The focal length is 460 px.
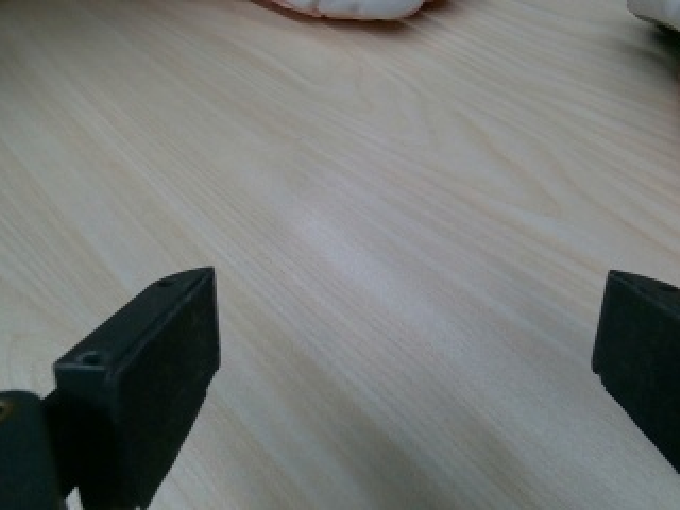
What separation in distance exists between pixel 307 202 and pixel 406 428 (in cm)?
9.3

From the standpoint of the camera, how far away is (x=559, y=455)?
0.13 meters

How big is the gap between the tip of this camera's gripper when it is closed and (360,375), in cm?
4.6

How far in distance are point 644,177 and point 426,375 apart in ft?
0.40

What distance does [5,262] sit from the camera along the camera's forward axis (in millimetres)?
183

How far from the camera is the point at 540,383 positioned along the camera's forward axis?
5.43 inches

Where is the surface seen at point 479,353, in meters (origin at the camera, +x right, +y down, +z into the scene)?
(0.044, 0.031, 0.145)

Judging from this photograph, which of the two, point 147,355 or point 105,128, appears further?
point 105,128

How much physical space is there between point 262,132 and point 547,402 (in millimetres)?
157

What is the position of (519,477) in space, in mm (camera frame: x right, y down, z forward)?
(50, 61, 125)

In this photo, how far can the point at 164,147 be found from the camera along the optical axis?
0.688 feet

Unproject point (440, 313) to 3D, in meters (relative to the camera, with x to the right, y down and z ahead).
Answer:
(0.034, 0.020, 0.154)

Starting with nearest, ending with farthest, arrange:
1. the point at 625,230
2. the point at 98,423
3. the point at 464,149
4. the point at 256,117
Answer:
the point at 98,423 < the point at 625,230 < the point at 464,149 < the point at 256,117

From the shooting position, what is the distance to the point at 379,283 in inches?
6.39

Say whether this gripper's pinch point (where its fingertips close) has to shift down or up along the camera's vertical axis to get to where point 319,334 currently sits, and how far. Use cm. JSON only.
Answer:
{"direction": "down", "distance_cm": 2.0}

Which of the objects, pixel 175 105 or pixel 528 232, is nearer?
pixel 528 232

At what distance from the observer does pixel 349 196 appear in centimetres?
18.4

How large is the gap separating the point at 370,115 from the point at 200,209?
85 millimetres

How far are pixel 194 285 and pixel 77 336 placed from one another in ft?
0.33

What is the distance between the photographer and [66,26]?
27.3 centimetres

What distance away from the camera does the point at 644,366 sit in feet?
0.26

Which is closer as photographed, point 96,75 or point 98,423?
point 98,423

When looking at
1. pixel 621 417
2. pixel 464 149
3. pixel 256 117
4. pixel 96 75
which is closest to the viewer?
pixel 621 417

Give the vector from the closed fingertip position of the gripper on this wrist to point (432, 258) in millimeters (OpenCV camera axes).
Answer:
(20, -5, 54)

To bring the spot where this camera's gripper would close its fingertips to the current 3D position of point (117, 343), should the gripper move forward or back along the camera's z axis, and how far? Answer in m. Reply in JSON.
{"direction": "back", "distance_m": 0.044}

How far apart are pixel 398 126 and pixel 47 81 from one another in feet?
0.61

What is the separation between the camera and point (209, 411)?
144 millimetres
